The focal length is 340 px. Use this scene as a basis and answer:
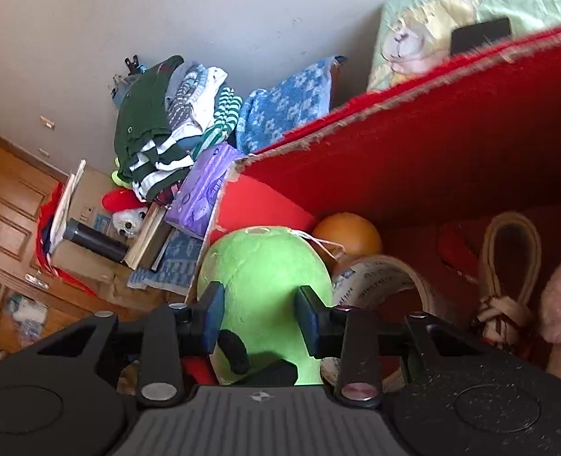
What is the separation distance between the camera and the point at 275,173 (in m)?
0.227

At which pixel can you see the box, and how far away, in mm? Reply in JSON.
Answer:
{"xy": [420, 132], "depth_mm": 153}

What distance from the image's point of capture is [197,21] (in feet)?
1.935

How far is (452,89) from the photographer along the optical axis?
123mm

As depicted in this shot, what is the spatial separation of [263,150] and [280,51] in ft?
1.670

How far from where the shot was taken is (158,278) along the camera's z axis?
626 millimetres

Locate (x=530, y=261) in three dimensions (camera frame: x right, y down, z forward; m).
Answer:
(0.134, 0.020, 0.146)

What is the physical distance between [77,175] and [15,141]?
53.37 inches

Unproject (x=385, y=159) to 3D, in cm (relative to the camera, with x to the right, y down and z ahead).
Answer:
(5.9, -3.7, 18.2)

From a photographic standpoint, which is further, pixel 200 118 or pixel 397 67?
pixel 200 118

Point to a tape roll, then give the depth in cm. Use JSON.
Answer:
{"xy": [379, 278], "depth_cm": 21.3}

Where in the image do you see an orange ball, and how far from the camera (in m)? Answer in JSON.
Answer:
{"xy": [347, 233], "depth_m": 0.232}

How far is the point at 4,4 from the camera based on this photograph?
22.14 inches

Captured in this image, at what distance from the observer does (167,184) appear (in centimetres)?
60.9

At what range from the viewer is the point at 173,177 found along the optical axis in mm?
599

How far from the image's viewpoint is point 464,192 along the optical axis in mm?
186

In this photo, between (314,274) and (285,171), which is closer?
(314,274)

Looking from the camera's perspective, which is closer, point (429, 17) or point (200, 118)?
point (429, 17)

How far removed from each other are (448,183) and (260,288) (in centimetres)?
12.5

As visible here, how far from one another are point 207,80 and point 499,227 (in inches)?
22.95
